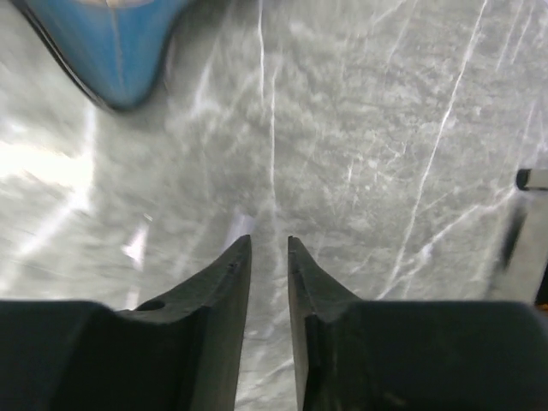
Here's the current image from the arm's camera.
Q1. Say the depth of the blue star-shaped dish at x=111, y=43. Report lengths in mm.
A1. ~157 millimeters

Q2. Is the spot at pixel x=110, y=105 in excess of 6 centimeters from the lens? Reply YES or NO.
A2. YES

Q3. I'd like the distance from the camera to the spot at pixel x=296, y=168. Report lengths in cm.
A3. ~23.5 centimeters

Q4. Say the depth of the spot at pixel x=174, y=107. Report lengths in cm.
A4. ~19.8 centimeters

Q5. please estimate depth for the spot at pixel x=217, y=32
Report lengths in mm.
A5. ~207 millimeters

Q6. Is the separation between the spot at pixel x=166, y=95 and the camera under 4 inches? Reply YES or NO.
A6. NO

